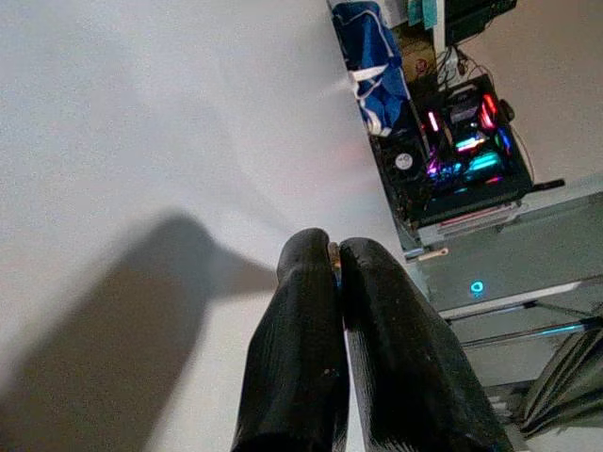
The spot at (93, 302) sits 8 cm from the camera.
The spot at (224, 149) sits 14 cm from the camera.
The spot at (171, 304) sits 10 cm from the camera.
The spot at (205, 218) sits 12 cm from the camera.
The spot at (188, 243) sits 11 cm from the camera.
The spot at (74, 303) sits 8 cm from the camera.
